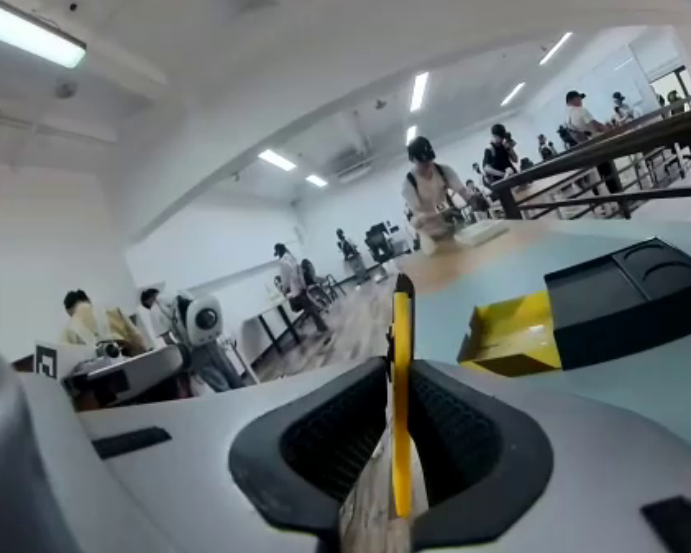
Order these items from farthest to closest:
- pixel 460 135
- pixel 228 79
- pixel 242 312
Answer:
1. pixel 460 135
2. pixel 242 312
3. pixel 228 79

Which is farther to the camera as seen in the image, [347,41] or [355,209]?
[355,209]

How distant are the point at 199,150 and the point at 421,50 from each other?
6.650 feet

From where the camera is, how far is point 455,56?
1384 mm

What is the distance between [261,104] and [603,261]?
228.2 centimetres

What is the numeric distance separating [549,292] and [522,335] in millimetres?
97

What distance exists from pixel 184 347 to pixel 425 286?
1968 mm

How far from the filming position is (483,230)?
121.0 centimetres

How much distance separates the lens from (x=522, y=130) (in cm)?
419.6

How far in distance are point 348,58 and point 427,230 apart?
1.498m

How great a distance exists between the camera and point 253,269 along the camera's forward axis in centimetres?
436.3

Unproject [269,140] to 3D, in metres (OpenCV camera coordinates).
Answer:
(-0.642, -1.060, 1.809)

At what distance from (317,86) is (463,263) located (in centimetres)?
170.4

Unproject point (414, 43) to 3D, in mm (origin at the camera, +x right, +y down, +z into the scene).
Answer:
(457, -1809, 1371)

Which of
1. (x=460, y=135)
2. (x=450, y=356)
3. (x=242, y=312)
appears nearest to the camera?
(x=450, y=356)

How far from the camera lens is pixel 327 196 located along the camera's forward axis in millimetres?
5515

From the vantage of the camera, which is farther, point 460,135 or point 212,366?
point 460,135

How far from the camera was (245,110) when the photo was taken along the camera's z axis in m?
1.751

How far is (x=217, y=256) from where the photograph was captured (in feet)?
12.297

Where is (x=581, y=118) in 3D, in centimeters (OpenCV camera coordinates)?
(251.7, -167.1, 157.3)

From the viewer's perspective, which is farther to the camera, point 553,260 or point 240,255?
point 240,255

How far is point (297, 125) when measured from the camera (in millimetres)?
1758

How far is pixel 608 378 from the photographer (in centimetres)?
20.7
